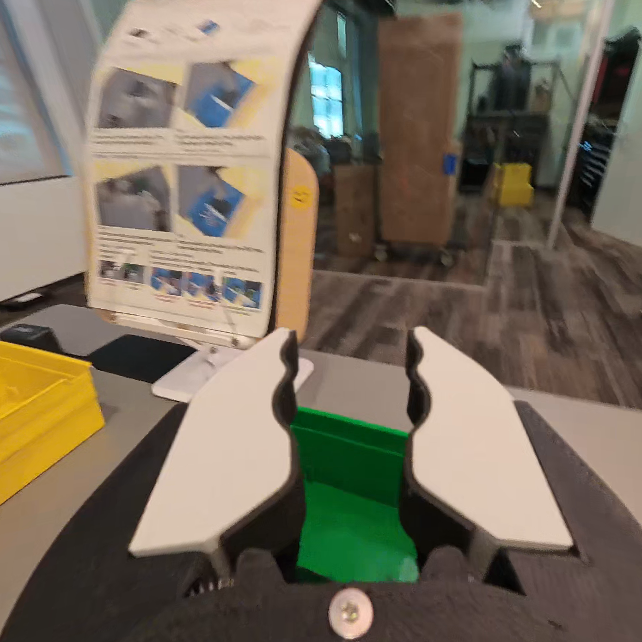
the point at (241, 537)–the black mat at (133, 357) distance: 731 millimeters
distance camera to the black mat at (133, 357): 718 millimeters
camera proximity the point at (273, 362) vs the white stand at (182, 379): The point at (273, 362)
which farther the point at (79, 371) or the green bin at (349, 491): The point at (79, 371)
